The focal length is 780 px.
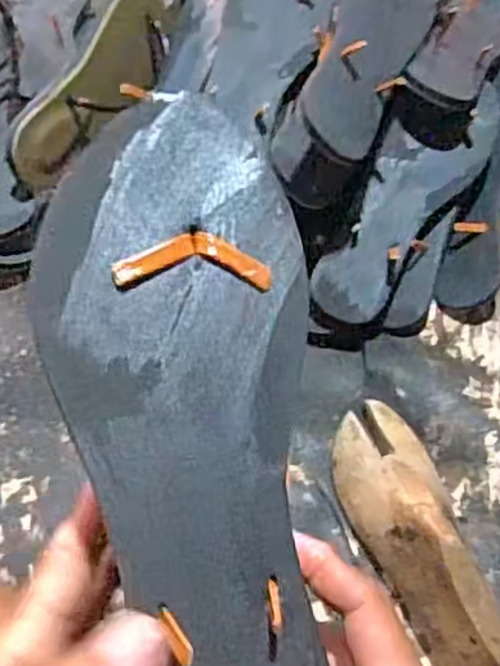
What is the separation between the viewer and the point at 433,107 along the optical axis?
671 mm

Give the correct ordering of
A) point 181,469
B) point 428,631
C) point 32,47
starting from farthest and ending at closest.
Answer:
point 32,47
point 428,631
point 181,469

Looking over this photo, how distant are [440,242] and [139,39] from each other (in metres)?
0.350

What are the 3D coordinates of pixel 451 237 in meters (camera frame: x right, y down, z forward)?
(0.185, -0.085, 0.709)

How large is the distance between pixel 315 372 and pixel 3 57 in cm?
42.5

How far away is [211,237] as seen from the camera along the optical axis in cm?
28.2

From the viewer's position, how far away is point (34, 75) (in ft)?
2.586

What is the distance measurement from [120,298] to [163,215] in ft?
0.111

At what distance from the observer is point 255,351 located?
0.903 feet

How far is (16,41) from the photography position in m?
0.788

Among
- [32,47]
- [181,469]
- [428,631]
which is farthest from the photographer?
[32,47]

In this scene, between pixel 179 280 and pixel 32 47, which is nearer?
pixel 179 280

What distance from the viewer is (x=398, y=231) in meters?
0.676

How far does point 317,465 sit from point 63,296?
421 millimetres

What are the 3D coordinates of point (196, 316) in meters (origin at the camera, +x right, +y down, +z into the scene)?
(-0.018, -0.005, 0.274)

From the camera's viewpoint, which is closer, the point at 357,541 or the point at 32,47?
the point at 357,541

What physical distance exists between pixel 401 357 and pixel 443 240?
0.382 feet

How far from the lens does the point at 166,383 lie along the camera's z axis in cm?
26.8

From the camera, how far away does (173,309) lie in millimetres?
273

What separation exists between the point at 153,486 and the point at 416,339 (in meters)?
0.473

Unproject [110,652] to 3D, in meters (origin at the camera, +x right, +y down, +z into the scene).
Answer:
(-0.043, 0.099, 0.232)

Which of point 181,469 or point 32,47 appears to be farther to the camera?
point 32,47

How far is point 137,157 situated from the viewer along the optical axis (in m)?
0.284
